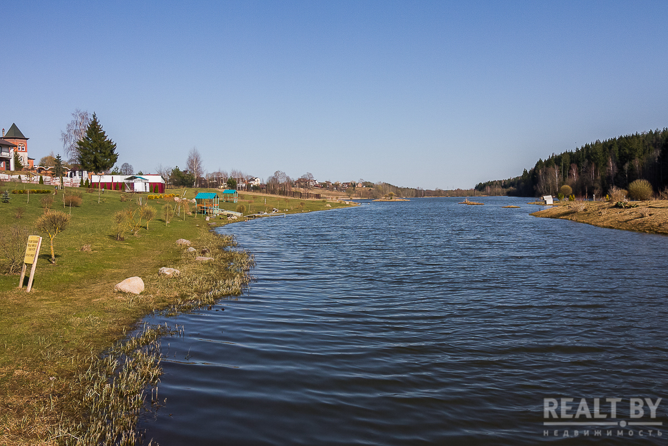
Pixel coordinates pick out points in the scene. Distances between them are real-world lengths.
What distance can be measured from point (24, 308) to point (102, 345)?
13.6ft

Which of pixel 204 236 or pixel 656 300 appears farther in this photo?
pixel 204 236

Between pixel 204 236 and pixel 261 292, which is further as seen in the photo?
pixel 204 236

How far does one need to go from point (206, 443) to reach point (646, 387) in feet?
27.7

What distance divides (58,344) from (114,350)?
134 centimetres

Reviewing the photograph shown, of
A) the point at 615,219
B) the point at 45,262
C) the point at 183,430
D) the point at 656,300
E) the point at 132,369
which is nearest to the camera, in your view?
the point at 183,430

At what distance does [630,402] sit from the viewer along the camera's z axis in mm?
7695

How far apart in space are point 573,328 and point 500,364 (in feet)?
12.8

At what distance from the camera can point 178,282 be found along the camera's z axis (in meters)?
17.0

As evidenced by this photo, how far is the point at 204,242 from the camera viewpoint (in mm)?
30750

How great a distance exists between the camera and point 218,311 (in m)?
14.0

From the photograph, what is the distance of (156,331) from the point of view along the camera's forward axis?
11.3 m

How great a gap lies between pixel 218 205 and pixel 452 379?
60.5 meters

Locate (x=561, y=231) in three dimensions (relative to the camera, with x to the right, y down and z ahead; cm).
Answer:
(2271, 81, 4116)

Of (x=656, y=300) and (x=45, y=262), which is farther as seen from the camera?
(x=45, y=262)

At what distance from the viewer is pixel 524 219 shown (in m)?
60.3

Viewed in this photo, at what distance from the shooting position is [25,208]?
35.6m

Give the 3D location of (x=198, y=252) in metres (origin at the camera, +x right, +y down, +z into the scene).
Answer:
(-8.25, 1.81, 25.08)

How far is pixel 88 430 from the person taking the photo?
6250 millimetres

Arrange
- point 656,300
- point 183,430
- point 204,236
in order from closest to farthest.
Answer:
point 183,430 < point 656,300 < point 204,236

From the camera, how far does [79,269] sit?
59.2 ft

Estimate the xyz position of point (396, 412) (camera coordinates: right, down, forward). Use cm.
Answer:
(112, 340, 741)

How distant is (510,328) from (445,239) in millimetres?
25282
